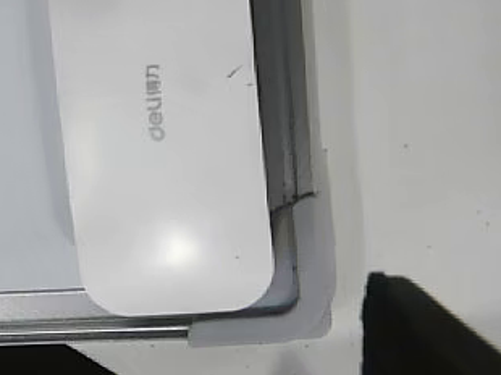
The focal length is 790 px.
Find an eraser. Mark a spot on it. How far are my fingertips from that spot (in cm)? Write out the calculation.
Where the fingertips would meet: pixel (162, 330), depth ≈ 12.1 cm
Eraser: pixel (162, 97), depth ≈ 23.5 cm
Forward = object depth - fingertip depth = 23.5 - 12.1 = 11.4 cm
Right of the fingertips ≈ -0.1 cm
Down from the fingertips ≈ -4.5 cm
Distance = sqrt(forward^2 + right^2 + down^2) = sqrt(11.4^2 + (-0.1)^2 + (-4.5)^2) = 12.3 cm
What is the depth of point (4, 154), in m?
0.280
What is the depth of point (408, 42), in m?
0.265
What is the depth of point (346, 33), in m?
0.267
